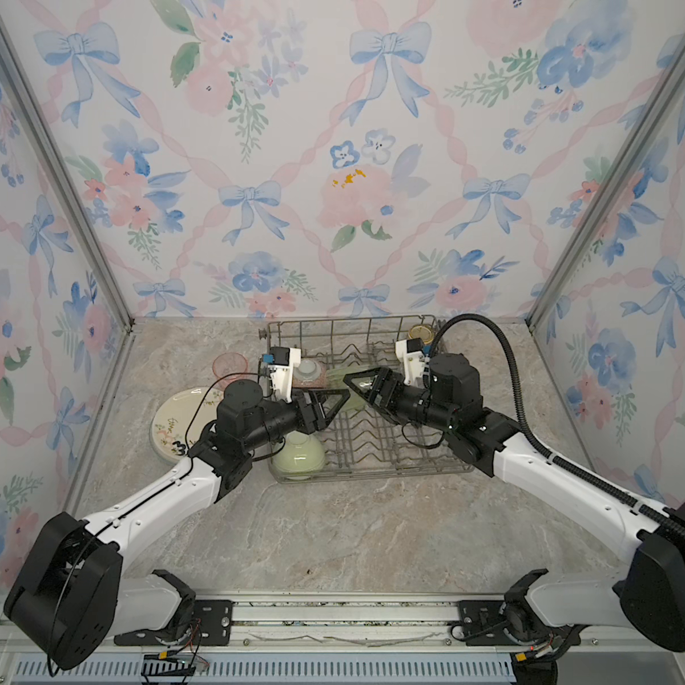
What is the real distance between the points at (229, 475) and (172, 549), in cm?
34.2
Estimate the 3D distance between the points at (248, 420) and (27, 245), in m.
0.593
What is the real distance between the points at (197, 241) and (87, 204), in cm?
25.6
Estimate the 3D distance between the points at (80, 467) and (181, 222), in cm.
62.5
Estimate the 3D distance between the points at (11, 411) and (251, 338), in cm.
58.6
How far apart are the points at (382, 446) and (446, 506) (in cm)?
18.2
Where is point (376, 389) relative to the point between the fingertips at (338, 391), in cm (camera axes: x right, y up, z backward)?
5.6, 0.8, 6.4
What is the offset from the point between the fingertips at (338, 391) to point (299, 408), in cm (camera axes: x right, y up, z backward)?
-6.8, -2.1, 8.5
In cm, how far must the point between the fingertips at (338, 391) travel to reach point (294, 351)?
11.6
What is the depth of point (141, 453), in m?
0.965
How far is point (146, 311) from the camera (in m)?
1.248
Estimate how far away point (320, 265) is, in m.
1.131
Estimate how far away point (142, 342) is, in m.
1.181
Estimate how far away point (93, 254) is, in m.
1.050
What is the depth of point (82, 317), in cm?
104.4
